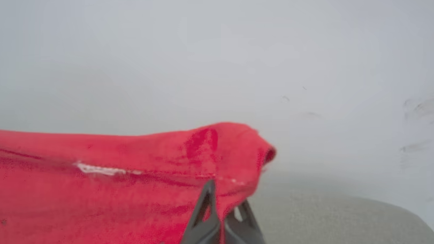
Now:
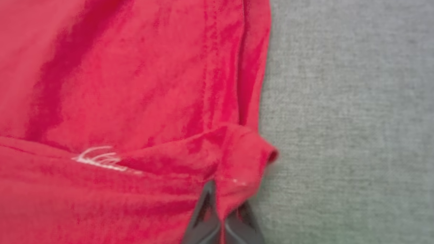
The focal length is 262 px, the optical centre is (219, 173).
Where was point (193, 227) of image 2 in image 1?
on the gripper
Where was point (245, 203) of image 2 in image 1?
on the gripper
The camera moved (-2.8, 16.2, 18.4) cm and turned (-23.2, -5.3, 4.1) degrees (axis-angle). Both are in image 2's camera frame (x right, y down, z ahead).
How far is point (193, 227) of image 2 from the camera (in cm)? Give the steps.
In image 1: it moves with the camera, so can't triangulate
Depth by eye ≈ 8.1 cm
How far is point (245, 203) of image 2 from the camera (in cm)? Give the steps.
In image 1: it moves with the camera, so can't triangulate
Depth by eye ≈ 8.9 cm
